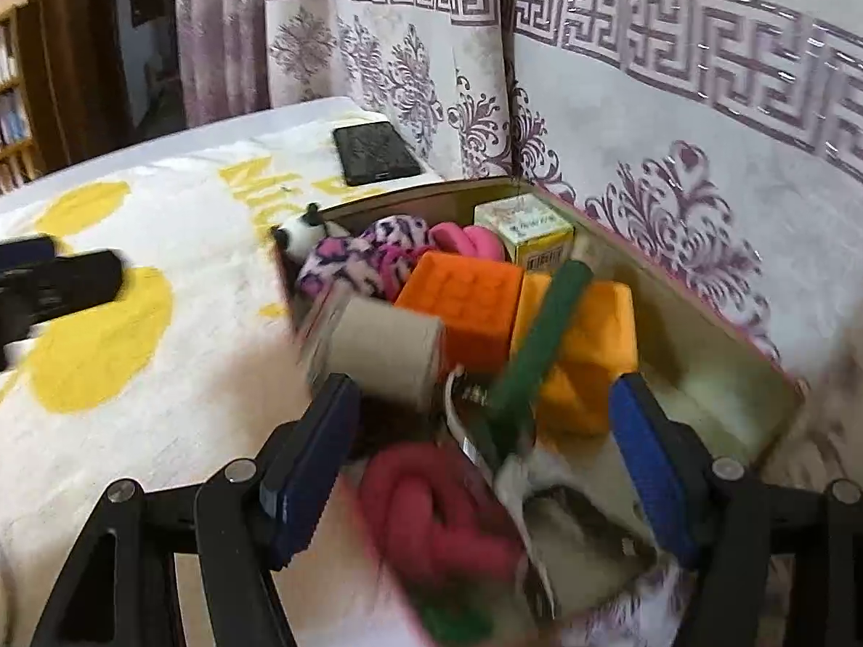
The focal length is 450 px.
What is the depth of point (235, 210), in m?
0.37
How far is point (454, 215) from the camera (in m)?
0.31
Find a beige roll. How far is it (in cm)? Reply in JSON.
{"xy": [384, 346], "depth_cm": 16.0}
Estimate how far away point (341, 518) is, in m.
0.16
